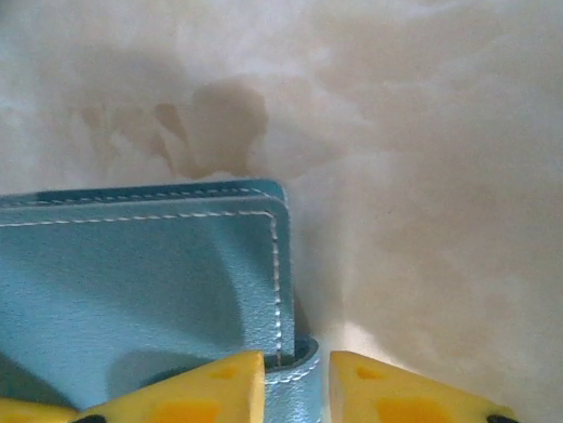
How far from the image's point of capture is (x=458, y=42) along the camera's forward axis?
7.8cm

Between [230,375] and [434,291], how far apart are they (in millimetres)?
46

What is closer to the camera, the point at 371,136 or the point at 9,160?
the point at 371,136

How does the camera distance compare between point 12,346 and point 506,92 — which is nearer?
point 506,92

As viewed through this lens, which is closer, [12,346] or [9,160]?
[12,346]

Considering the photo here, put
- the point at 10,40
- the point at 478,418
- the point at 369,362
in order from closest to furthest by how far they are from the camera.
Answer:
the point at 478,418, the point at 369,362, the point at 10,40

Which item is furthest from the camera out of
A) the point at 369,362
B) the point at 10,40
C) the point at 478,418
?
the point at 10,40

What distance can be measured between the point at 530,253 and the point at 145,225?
8.0 cm

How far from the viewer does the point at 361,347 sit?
103mm

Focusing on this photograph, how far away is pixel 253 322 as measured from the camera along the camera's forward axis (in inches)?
3.88

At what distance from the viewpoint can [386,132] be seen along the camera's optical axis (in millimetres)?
89

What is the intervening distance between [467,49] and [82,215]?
0.087m

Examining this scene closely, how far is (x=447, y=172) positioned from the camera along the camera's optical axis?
8.4 cm

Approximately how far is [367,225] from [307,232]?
0.053 feet

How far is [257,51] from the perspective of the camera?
102 millimetres

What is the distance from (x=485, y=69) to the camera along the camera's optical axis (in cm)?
7.6

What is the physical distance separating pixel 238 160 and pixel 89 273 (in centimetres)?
4.5

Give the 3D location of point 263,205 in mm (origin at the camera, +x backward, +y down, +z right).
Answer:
(-93, -1, -4)

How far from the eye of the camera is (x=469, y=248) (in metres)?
0.084

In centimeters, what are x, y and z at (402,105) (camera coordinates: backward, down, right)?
(-8.6, -2.2, 2.5)

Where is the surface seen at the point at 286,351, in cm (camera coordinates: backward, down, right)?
(-9.9, 3.3, 0.1)

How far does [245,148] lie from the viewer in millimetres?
110
